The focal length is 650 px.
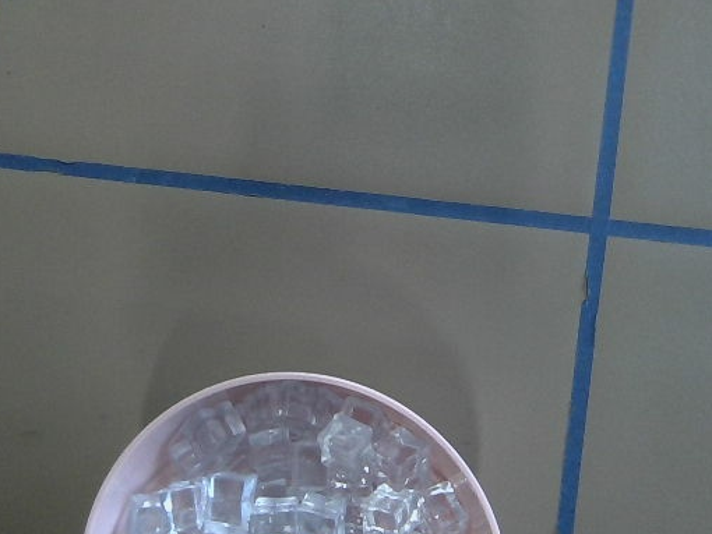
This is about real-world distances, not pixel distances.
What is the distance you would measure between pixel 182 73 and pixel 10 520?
306 millimetres

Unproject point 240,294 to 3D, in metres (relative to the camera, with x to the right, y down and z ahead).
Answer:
(-0.072, 0.017, 0.402)

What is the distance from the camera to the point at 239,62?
1.327 ft

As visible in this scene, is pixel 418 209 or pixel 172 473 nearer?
pixel 172 473

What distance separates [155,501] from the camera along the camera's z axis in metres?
0.338

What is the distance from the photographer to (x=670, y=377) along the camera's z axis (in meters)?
0.392

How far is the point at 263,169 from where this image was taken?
1.322 feet

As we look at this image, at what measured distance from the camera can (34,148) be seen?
1.339 feet

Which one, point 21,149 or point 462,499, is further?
point 21,149

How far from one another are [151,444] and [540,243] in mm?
249

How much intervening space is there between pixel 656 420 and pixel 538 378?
0.073 meters

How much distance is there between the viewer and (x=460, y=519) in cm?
33.8

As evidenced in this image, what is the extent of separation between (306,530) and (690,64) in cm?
34.7

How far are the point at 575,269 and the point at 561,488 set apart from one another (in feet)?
0.429

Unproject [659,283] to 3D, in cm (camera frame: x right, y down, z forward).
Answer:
(18.1, 1.0, 39.3)

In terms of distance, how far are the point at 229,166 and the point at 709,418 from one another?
326mm

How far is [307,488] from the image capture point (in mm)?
342

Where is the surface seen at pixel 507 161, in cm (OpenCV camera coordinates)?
(9.2, -6.5, 39.7)

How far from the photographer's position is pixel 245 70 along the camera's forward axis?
404 millimetres

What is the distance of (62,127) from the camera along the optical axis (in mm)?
408

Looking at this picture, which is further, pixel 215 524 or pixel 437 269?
pixel 437 269
